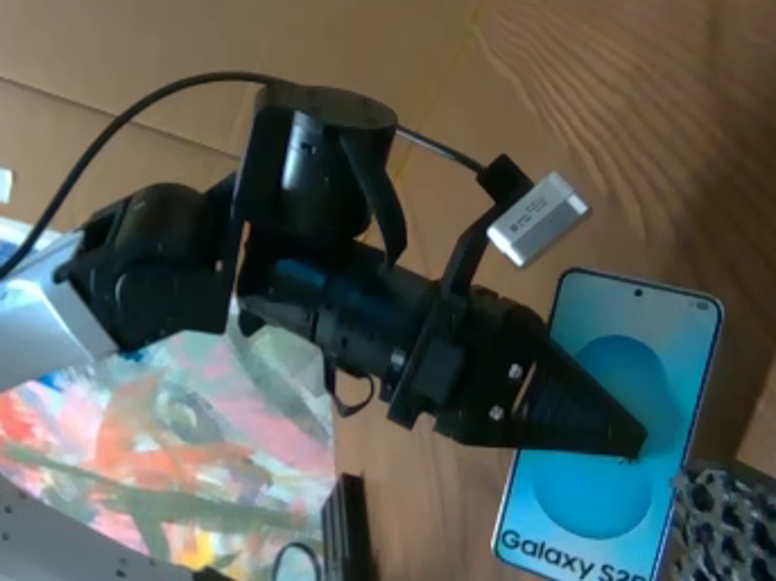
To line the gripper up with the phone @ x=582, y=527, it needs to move 133mm to the right.
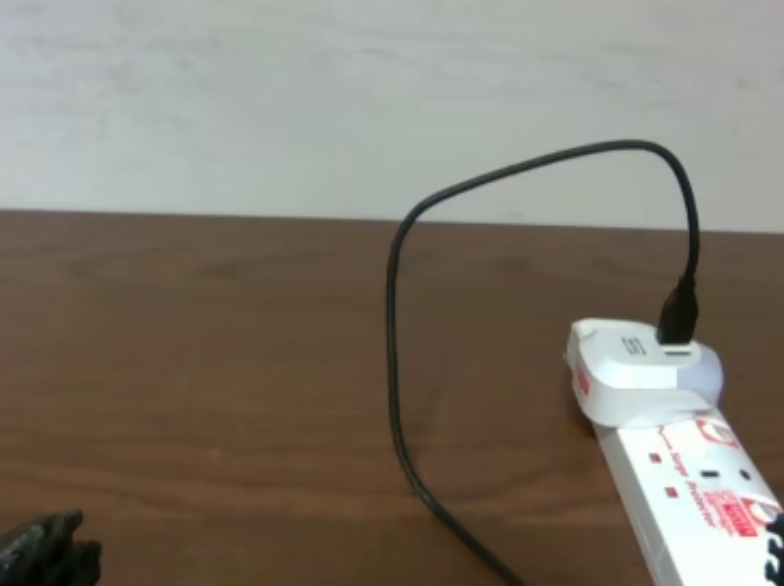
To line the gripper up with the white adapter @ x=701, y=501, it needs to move 121mm to the right.
